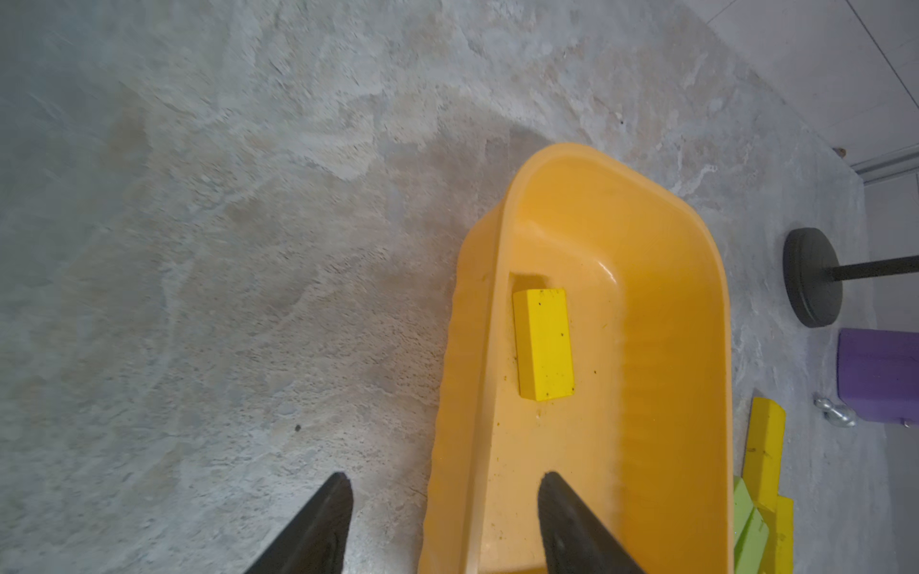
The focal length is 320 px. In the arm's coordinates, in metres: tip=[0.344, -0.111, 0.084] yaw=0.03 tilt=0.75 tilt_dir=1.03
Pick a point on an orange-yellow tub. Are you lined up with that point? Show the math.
Orange-yellow tub: at (588, 230)
Going straight down, the gripper lands at: (382, 430)
Error right in the picture ≈ 0.128 m
Error up in the picture ≈ 0.108 m
Picture right, in the arm's axes = (cos(yaw), sin(yaw)) = (cos(0.03), sin(0.03)) = (1.000, 0.030)
Picture up, in the arm's axes = (-sin(yaw), cos(yaw)) = (-0.030, 1.000)
Move = error right · picture right + error up · picture up = 0.128 · (1.000, 0.030) + 0.108 · (-0.030, 1.000) = (0.125, 0.112) m
New position = tip + move = (0.344, -0.111) + (0.125, 0.112) = (0.469, 0.001) m
Distance to move = √(0.125² + 0.112²) = 0.168 m
Lined up (within 0.02 m)? 0.168 ≥ 0.02, so no
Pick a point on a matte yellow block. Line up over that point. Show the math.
Matte yellow block: at (773, 555)
Going straight down, the gripper lands at: (382, 430)
Error right in the picture ≈ 0.330 m
Error up in the picture ≈ -0.124 m
Picture right, in the arm's axes = (cos(yaw), sin(yaw)) = (cos(0.03), sin(0.03)) = (1.000, 0.030)
Picture up, in the arm's axes = (-sin(yaw), cos(yaw)) = (-0.030, 1.000)
Move = error right · picture right + error up · picture up = 0.330 · (1.000, 0.030) + (-0.124) · (-0.030, 1.000) = (0.334, -0.114) m
New position = tip + move = (0.344, -0.111) + (0.334, -0.114) = (0.678, -0.225) m
Distance to move = √(0.334² + (-0.114)²) = 0.353 m
Lined up already (within 0.02 m)? 0.353 ≥ 0.02, so no
